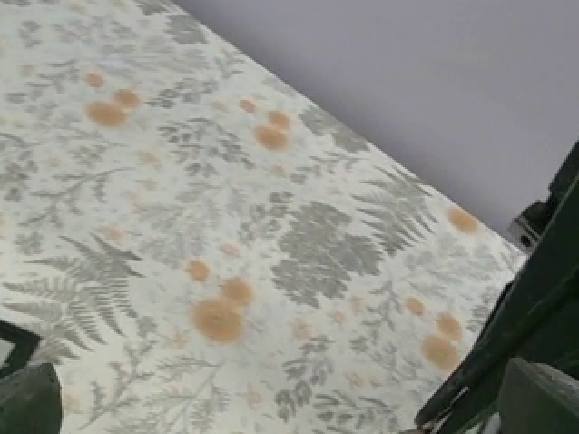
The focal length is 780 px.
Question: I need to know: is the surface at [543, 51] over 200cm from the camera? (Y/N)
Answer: N

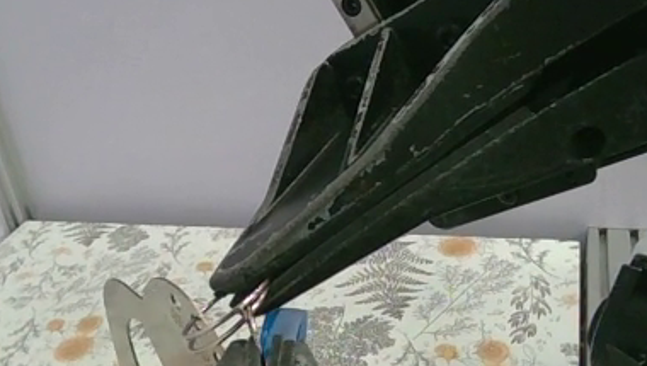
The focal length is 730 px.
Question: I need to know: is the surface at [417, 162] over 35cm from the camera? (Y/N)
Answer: N

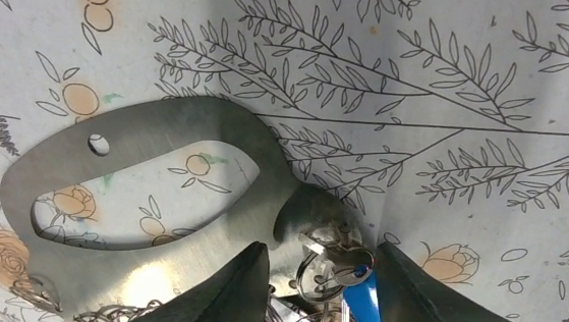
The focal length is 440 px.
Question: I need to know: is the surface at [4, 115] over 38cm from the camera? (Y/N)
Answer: N

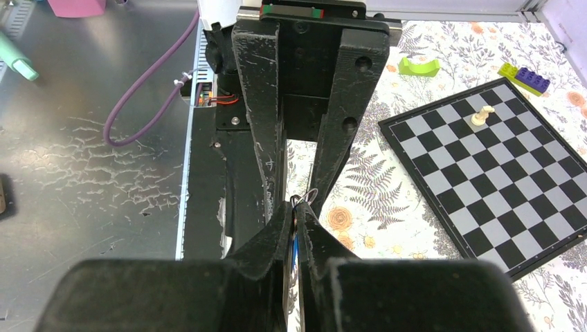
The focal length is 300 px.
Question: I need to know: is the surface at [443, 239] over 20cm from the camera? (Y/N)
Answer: Y

